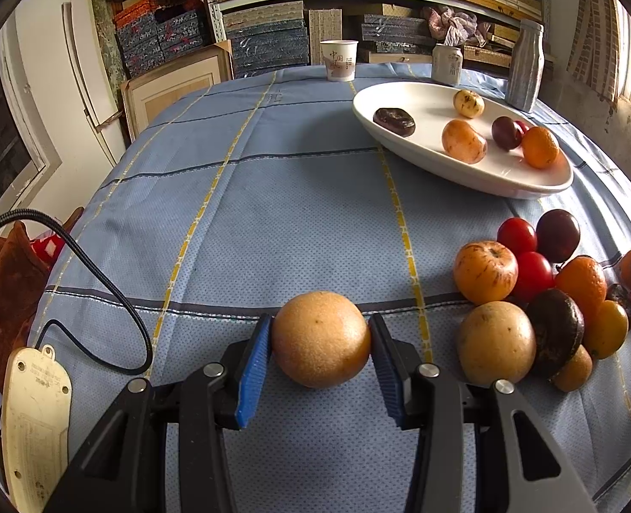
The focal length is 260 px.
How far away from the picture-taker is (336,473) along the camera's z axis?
0.085 m

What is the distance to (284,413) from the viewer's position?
107 mm

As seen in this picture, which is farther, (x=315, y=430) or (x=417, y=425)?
(x=315, y=430)

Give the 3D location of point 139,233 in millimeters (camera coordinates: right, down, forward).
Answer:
(-154, -20, 193)

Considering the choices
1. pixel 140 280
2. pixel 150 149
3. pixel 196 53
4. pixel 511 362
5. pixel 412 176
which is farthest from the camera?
pixel 196 53

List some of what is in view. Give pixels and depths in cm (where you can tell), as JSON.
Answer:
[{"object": "white oval dish", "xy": [515, 183], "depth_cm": 14.0}, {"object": "tan round fruit", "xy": [321, 316], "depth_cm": 10.4}, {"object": "paper cup", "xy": [340, 60], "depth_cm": 38.3}, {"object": "cream power strip", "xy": [33, 423]}]

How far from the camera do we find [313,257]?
164 millimetres

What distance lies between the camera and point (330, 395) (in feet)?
0.363

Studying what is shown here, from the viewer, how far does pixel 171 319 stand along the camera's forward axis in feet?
0.470

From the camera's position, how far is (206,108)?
15.29 inches

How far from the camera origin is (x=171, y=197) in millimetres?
222

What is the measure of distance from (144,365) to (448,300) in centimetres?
18.4

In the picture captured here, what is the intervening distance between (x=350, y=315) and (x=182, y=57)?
1.452 m

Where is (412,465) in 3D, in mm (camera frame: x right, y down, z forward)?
(42, 92, 82)

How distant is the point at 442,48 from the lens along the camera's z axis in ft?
1.155

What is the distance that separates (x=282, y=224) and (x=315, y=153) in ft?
0.328

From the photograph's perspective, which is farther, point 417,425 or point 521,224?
point 521,224

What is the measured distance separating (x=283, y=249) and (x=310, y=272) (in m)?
0.026
